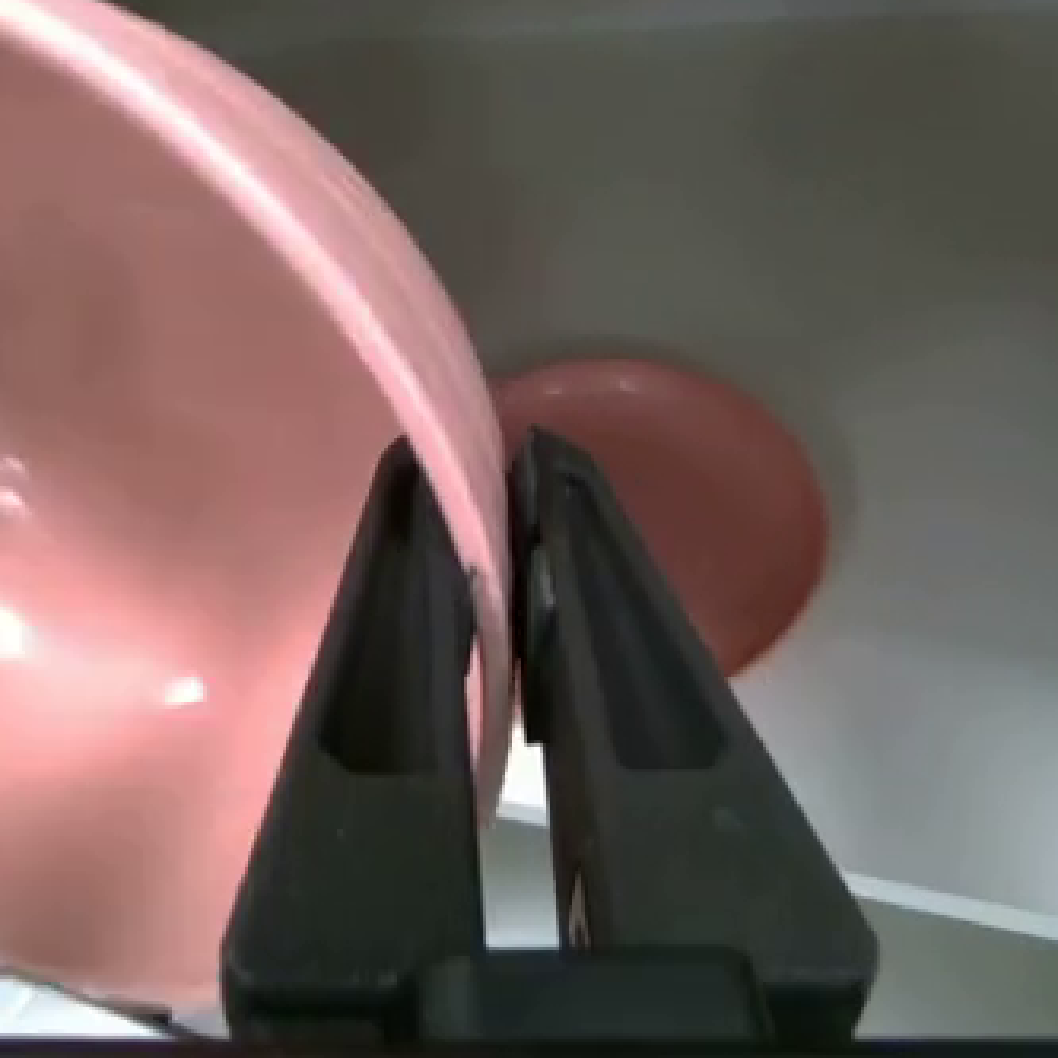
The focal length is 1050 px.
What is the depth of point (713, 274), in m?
0.46
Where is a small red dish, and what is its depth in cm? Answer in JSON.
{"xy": [697, 455], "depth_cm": 39.0}
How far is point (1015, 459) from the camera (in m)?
0.37
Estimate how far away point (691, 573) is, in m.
0.38
